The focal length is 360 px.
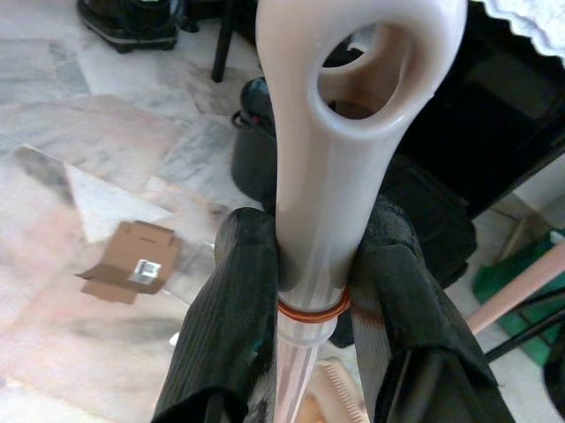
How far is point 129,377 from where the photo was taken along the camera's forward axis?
706mm

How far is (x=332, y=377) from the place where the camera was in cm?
81.4

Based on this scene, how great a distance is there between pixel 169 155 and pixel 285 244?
1040 millimetres

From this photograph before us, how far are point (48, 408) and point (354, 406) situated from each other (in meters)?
0.608

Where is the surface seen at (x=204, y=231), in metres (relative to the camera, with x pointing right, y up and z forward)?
(-0.217, -0.055, 0.947)

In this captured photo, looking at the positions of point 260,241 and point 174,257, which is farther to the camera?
point 174,257

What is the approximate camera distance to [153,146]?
1.049m

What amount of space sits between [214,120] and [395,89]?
3.946ft

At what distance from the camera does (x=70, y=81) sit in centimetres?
108.8

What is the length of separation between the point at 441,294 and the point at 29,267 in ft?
3.009

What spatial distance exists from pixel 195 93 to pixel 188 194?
1.444 ft

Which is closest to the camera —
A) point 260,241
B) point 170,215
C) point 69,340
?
point 260,241

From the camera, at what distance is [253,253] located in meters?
0.071

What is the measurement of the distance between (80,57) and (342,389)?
125.0cm

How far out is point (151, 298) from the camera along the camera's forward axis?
2.655ft

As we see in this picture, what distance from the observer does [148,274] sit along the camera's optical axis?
2.709 feet

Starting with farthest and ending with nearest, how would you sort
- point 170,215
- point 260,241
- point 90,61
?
point 90,61 → point 170,215 → point 260,241

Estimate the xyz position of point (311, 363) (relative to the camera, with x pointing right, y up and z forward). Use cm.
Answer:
(0.9, -5.8, 13.6)

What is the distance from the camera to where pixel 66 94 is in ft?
3.454

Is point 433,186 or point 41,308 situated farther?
point 433,186

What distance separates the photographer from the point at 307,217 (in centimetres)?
7.4

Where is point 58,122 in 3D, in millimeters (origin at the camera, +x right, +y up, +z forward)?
(-630, 241, 987)

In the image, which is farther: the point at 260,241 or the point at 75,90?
the point at 75,90
